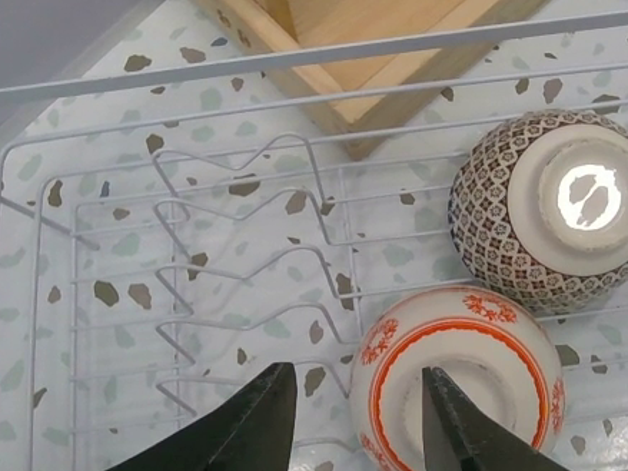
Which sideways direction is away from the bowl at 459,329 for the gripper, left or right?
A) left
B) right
A) left
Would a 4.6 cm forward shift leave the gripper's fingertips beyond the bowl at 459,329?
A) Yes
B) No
B) No
